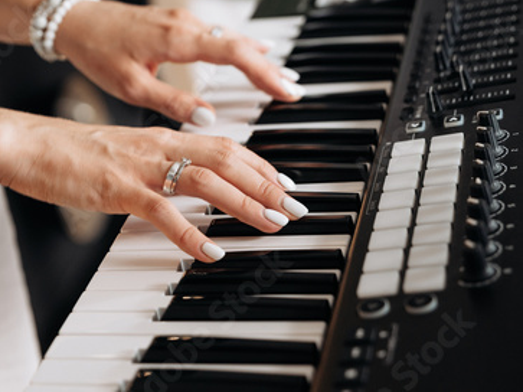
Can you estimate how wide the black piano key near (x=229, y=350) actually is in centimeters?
Roughly 1.1 centimeters
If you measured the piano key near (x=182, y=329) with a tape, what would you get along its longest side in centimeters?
Roughly 13.3 centimeters
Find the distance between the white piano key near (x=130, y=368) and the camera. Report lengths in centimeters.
Roughly 64.1 centimeters
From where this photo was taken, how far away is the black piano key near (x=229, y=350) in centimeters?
Roughly 64.1 centimeters
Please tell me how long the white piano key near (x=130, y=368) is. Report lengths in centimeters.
Roughly 13.6 centimeters
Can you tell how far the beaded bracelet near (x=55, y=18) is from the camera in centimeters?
Roughly 90.3 centimeters
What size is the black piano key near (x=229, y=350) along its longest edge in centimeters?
Roughly 8.3 centimeters
